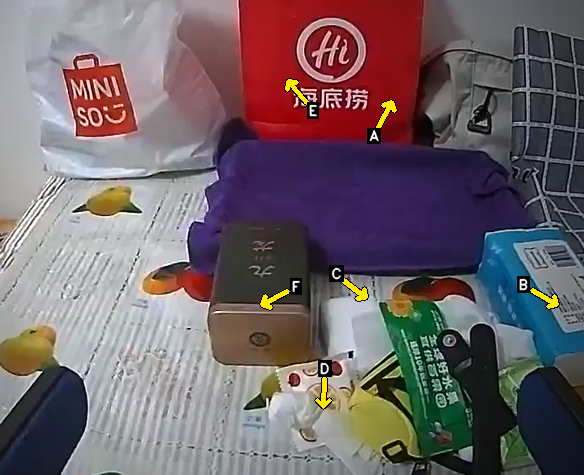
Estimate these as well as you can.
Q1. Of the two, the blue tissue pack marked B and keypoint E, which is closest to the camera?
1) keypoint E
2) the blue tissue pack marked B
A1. 2

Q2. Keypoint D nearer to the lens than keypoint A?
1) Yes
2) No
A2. 1

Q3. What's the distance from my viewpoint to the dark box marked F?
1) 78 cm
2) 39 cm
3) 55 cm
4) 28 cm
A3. 2

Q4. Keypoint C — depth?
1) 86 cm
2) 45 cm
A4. 2

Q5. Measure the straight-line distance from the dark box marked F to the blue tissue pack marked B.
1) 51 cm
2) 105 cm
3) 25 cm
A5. 3

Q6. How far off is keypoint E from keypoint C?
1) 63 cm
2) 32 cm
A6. 2

